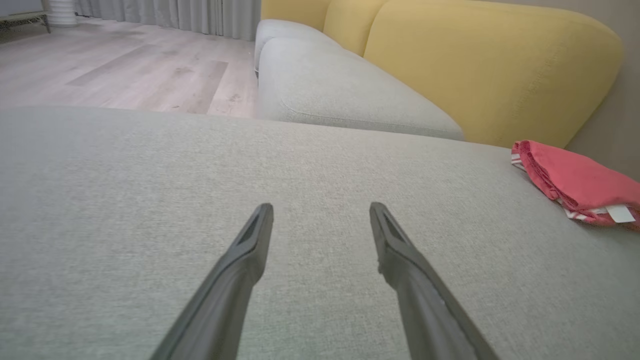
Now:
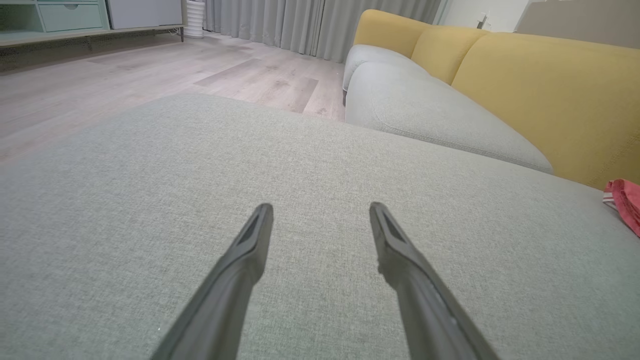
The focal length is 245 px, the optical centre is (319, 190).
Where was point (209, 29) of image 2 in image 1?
[85, 14]
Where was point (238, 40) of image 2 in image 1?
[126, 24]
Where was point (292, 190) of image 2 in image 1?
[110, 256]
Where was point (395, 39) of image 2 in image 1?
[303, 11]
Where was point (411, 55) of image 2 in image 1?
[322, 27]
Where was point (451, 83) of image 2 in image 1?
[363, 54]
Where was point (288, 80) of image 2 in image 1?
[191, 65]
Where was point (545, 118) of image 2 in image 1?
[450, 81]
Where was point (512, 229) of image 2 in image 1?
[426, 231]
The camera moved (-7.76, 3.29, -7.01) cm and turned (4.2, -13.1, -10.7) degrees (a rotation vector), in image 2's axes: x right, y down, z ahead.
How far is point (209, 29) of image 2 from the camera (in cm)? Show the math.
Same point in image 1: (85, 14)
Lens distortion: too large to triangulate
Depth ≈ 337.1 cm
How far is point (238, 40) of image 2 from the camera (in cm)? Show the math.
Same point in image 1: (126, 24)
Lens distortion: too large to triangulate
Depth ≈ 327.0 cm
